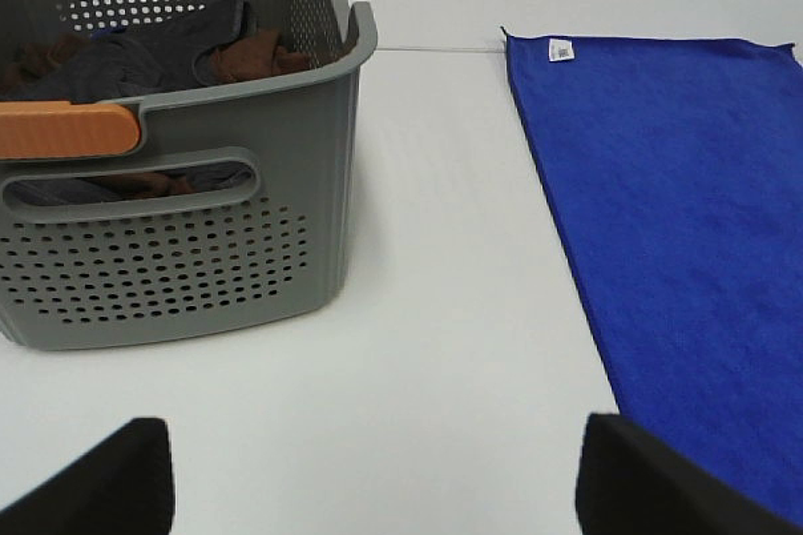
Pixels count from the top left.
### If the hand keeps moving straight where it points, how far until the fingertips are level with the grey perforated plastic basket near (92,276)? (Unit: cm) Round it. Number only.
25

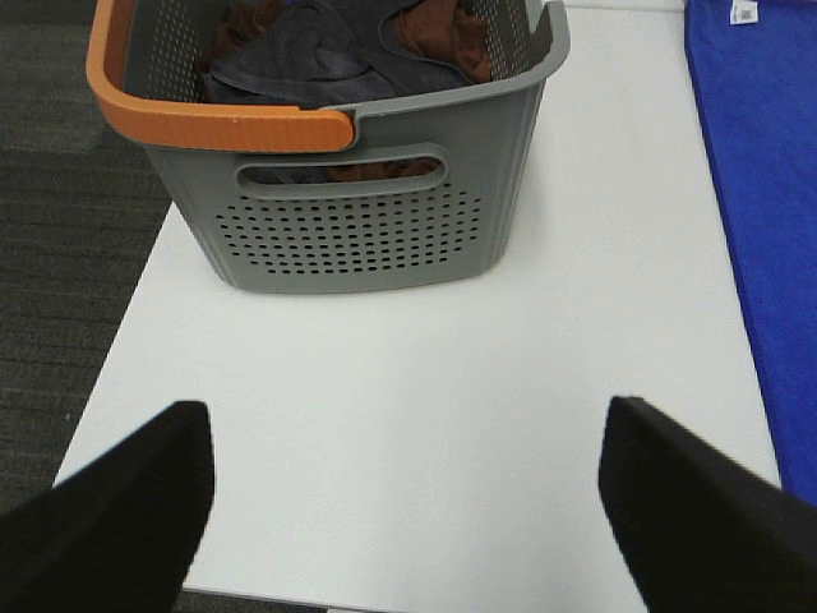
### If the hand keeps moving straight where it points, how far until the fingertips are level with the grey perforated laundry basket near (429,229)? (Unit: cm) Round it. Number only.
30

